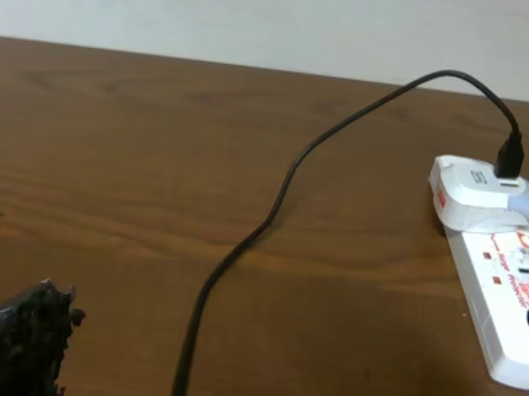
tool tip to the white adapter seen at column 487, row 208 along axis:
0.208 m
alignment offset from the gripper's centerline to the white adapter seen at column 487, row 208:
0.136 m to the right, 0.100 m down
